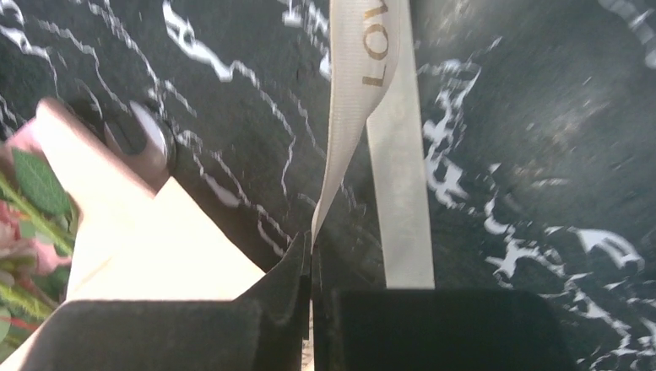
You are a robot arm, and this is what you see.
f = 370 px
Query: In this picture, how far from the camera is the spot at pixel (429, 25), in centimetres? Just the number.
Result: 15.7
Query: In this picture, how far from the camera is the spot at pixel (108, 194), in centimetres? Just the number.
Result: 21.6
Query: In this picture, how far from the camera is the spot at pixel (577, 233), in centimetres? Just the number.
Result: 16.3
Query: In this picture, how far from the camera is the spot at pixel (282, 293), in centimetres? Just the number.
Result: 8.2
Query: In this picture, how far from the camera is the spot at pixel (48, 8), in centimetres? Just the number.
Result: 21.7
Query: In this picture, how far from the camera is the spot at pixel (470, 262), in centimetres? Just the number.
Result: 18.3
